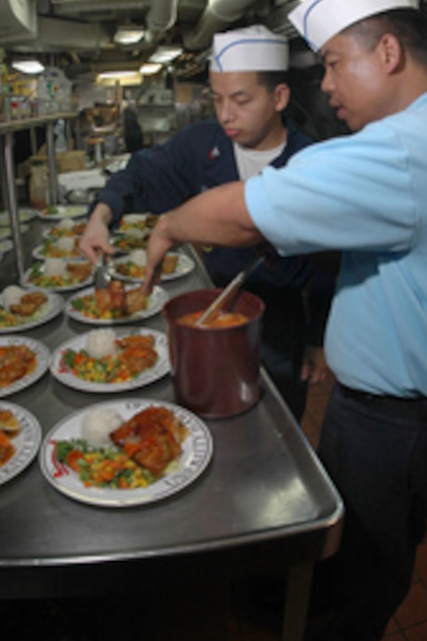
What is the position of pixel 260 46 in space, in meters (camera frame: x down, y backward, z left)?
(-1.19, -2.24, -0.21)

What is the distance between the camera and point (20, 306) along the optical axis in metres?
2.27

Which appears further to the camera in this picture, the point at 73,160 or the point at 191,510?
the point at 73,160

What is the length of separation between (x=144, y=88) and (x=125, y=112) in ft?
27.1

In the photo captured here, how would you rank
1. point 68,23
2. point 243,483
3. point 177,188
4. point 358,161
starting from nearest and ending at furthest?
point 358,161
point 243,483
point 177,188
point 68,23

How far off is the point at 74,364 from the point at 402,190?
1214 mm

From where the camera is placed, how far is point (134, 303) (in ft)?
7.48

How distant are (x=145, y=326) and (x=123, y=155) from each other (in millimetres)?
6206

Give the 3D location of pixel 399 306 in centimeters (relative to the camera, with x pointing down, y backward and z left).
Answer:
(-4, -143, -51)

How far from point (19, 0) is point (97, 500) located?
7362 mm

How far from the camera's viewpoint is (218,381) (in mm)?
1483

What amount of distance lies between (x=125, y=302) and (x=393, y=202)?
4.52 feet

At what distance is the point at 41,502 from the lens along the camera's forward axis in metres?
1.28

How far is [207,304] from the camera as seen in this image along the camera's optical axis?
1.70 meters

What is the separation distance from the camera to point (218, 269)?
106 inches

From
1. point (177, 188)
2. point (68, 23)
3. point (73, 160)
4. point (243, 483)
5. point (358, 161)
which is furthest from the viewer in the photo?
point (68, 23)

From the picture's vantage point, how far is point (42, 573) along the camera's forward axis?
1107 millimetres

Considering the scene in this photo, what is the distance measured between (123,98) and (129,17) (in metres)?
2.00

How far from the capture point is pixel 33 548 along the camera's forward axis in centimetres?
115

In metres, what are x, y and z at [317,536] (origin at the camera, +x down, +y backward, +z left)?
(0.48, -1.19, -0.23)

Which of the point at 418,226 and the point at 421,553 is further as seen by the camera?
the point at 421,553

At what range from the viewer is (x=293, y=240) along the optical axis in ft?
3.86

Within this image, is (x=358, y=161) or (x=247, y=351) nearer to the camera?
(x=358, y=161)
